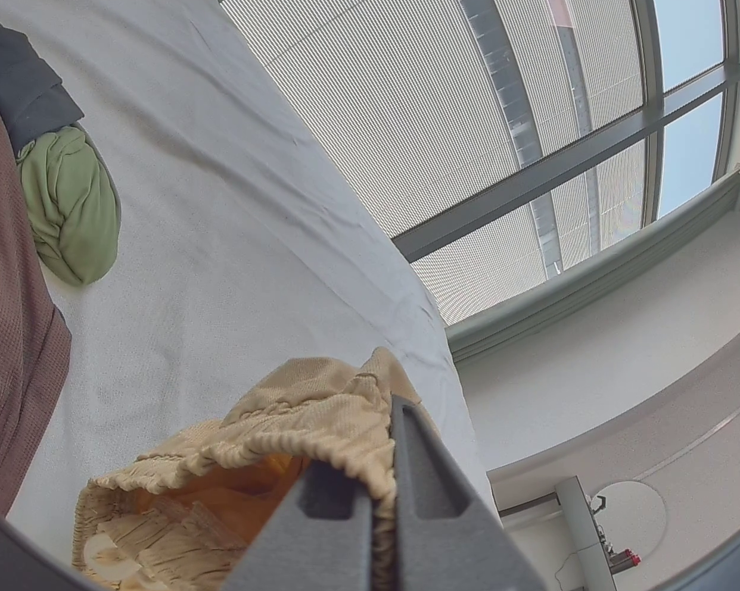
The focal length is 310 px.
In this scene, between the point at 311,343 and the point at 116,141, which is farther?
the point at 311,343

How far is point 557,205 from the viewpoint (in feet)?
4.699

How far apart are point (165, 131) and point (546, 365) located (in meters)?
2.260

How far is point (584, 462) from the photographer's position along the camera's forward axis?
5.878ft

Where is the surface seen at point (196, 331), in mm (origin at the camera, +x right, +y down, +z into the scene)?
(-180, 43, 300)

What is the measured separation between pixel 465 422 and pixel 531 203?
1.088 metres

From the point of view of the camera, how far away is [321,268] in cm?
62.5

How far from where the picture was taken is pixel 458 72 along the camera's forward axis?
99.1 cm

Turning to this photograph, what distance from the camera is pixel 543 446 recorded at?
5.539 feet

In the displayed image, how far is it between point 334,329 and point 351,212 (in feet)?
1.827

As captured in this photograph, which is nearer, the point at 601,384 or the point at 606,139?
the point at 606,139

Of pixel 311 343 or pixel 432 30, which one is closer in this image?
pixel 311 343

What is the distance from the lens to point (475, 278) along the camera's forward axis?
174.6 cm

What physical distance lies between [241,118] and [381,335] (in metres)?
0.592

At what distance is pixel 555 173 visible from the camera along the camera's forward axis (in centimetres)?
127.7

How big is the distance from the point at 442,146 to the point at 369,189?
392 millimetres

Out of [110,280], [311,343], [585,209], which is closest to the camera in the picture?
[110,280]

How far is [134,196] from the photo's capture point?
26.9cm

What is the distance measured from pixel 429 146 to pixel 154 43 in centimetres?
112.2

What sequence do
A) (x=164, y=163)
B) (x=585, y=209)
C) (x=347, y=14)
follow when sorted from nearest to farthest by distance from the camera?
(x=164, y=163), (x=347, y=14), (x=585, y=209)

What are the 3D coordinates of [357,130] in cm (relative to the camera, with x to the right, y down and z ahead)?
(-5.5, -66.7, 113.3)

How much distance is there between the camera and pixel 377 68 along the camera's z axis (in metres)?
0.950

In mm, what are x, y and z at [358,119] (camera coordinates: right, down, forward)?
(-47, -698, 1099)
